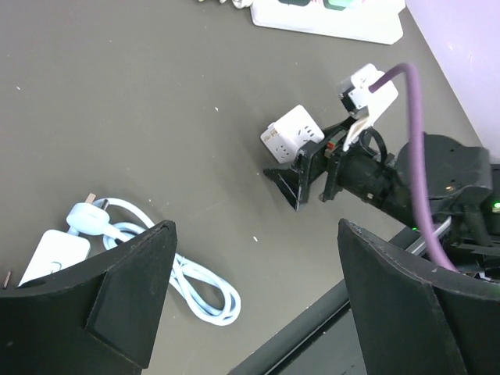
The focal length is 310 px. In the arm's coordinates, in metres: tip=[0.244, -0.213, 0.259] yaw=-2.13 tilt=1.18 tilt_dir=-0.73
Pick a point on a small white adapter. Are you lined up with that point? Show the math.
Small white adapter: at (287, 134)
Where the gripper would land, going straight down: (181, 255)
Error right in the image ~ 0.119 m
Error up in the image ~ 0.156 m
Image right, in the arm's axes = (cos(yaw), sin(yaw)) = (cos(-2.13), sin(-2.13)) = (-0.531, -0.848)
Image up, in the arm's axes = (-sin(yaw), cos(yaw)) = (0.848, -0.531)
Move = error right * image right + error up * image up = 0.119 * (-0.531, -0.848) + 0.156 * (0.848, -0.531) = (0.069, -0.184) m
Goal = tip + move = (0.244, -0.213) + (0.069, -0.184) = (0.313, -0.397) m
Length of the move = sqrt(0.069**2 + (-0.184)**2) = 0.197 m
Lined up (within 0.02 m)? 0.197 >= 0.02, so no
